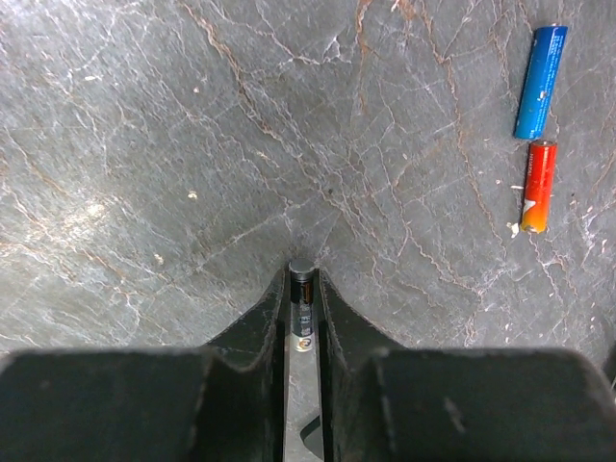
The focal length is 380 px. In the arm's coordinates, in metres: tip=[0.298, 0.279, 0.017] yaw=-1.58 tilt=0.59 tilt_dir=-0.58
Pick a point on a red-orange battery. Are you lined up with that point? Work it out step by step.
Red-orange battery: pixel (542, 153)
Where the gripper would land: (300, 277)
Offset right in the image ≈ 0.112 m
Offset up in the image ≈ 0.043 m
Image right, in the arm's axes = (cos(yaw), sin(yaw)) = (cos(-1.58), sin(-1.58)) = (-0.009, -1.000)
Image up, in the arm's axes = (-sin(yaw), cos(yaw)) = (1.000, -0.009)
Move = offset right · image right + offset up · image up = 0.112 · (-0.009, -1.000) + 0.043 · (1.000, -0.009) = (0.042, -0.112) m
New position = tip + move = (0.298, 0.279) + (0.042, -0.112) = (0.340, 0.167) m
Distance to move = √(0.042² + (-0.112)²) = 0.120 m
Lined up (within 0.02 m)? 0.120 ≥ 0.02, so no
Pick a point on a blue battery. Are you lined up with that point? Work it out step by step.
Blue battery: pixel (549, 45)
Where the gripper would land: (300, 277)
Offset right in the image ≈ 0.100 m
Offset up in the image ≈ 0.085 m
Image right, in the arm's axes = (cos(yaw), sin(yaw)) = (cos(-1.58), sin(-1.58)) = (-0.009, -1.000)
Image up, in the arm's axes = (-sin(yaw), cos(yaw)) = (1.000, -0.009)
Move = offset right · image right + offset up · image up = 0.100 · (-0.009, -1.000) + 0.085 · (1.000, -0.009) = (0.084, -0.101) m
New position = tip + move = (0.298, 0.279) + (0.084, -0.101) = (0.382, 0.178) m
Distance to move = √(0.084² + (-0.101)²) = 0.131 m
Lined up (within 0.02 m)? 0.131 ≥ 0.02, so no
